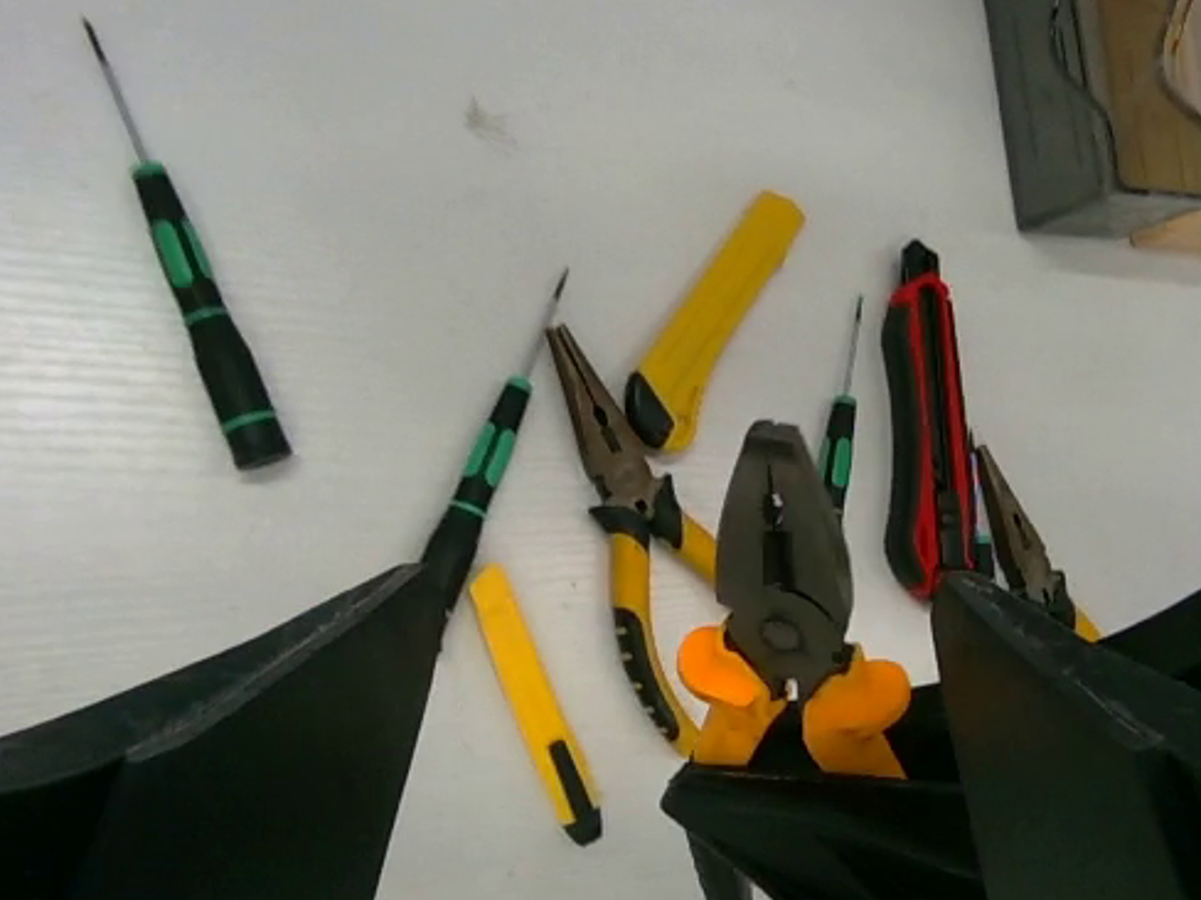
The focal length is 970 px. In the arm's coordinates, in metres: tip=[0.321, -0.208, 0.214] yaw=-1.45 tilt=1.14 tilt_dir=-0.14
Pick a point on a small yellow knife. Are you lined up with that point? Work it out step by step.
Small yellow knife: at (665, 392)
Spot straight below the gripper: (414, 627)
Error right in the image ≈ 0.081 m
Error up in the image ≈ 0.087 m
Image right, in the arm's axes = (cos(yaw), sin(yaw)) = (cos(-1.45), sin(-1.45)) = (0.121, -0.993)
Image up, in the arm's axes = (-sin(yaw), cos(yaw)) = (0.993, 0.121)
Move = error right × image right + error up × image up = 0.081 × (0.121, -0.993) + 0.087 × (0.993, 0.121) = (0.096, -0.070) m
Goal = tip + move = (0.321, -0.208) + (0.096, -0.070) = (0.417, -0.278) m
Length of the move = √(0.096² + (-0.070)²) = 0.119 m
Lined up (within 0.02 m)? 0.119 ≥ 0.02, so no
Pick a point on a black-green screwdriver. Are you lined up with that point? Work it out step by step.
Black-green screwdriver: at (227, 367)
Spot straight below the gripper: (414, 627)
Error right in the image ≈ -0.062 m
Error up in the image ≈ 0.075 m
Image right, in the arm's axes = (cos(yaw), sin(yaw)) = (cos(-1.45), sin(-1.45)) = (0.121, -0.993)
Image up, in the arm's axes = (-sin(yaw), cos(yaw)) = (0.993, 0.121)
Move = error right × image right + error up × image up = -0.062 × (0.121, -0.993) + 0.075 × (0.993, 0.121) = (0.067, 0.071) m
Goal = tip + move = (0.321, -0.208) + (0.067, 0.071) = (0.388, -0.137) m
Length of the move = √(0.067² + 0.071²) = 0.098 m
Lined up (within 0.02 m)? 0.098 ≥ 0.02, so no
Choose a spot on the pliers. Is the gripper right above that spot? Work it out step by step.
Pliers: at (638, 512)
Spot straight below the gripper: (414, 627)
Error right in the image ≈ 0.073 m
Error up in the image ≈ 0.043 m
Image right, in the arm's axes = (cos(yaw), sin(yaw)) = (cos(-1.45), sin(-1.45)) = (0.121, -0.993)
Image up, in the arm's axes = (-sin(yaw), cos(yaw)) = (0.993, 0.121)
Move = error right × image right + error up × image up = 0.073 × (0.121, -0.993) + 0.043 × (0.993, 0.121) = (0.052, -0.067) m
Goal = tip + move = (0.321, -0.208) + (0.052, -0.067) = (0.373, -0.275) m
Length of the move = √(0.052² + (-0.067)²) = 0.085 m
Lined up (within 0.02 m)? 0.085 ≥ 0.02, so no
